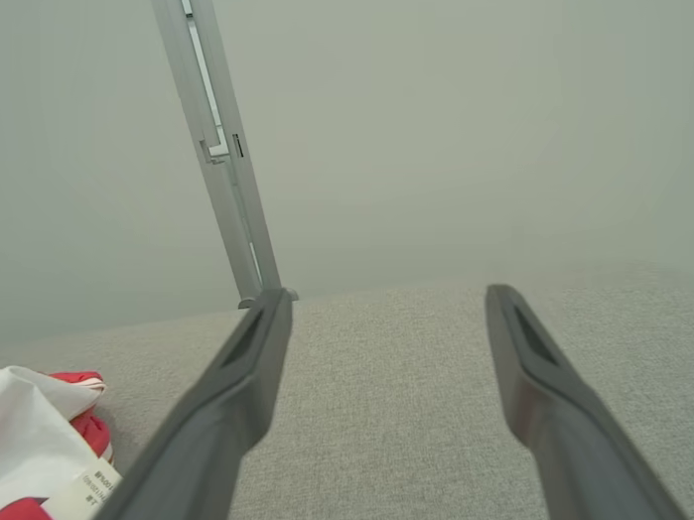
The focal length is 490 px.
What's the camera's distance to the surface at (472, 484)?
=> Approx. 0.260 meters
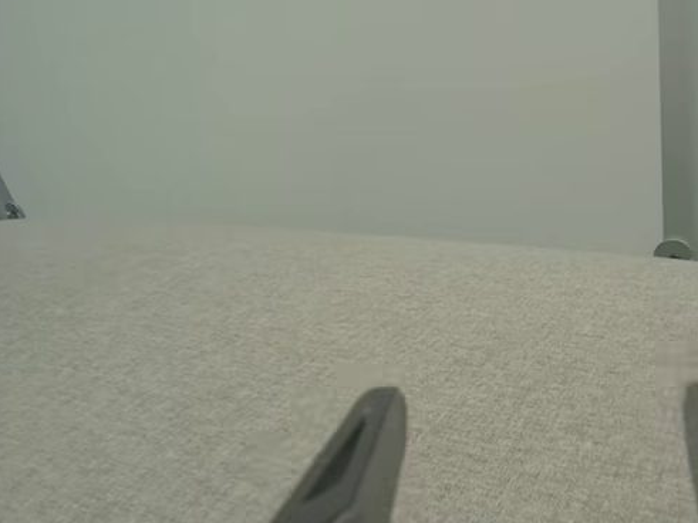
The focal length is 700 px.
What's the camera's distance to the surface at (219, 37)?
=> Approx. 0.794 meters
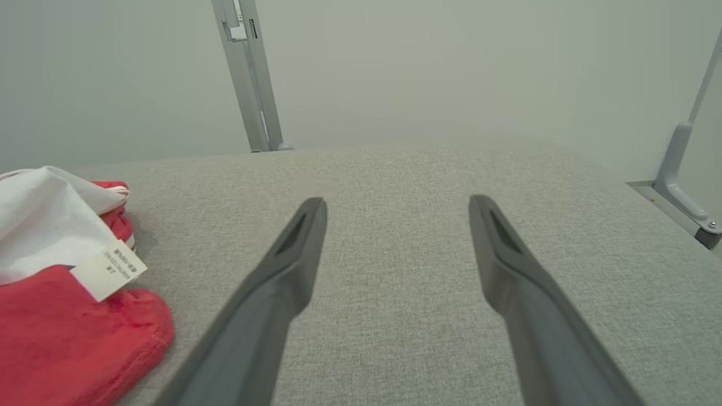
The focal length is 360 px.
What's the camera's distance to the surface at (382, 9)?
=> Approx. 0.663 meters
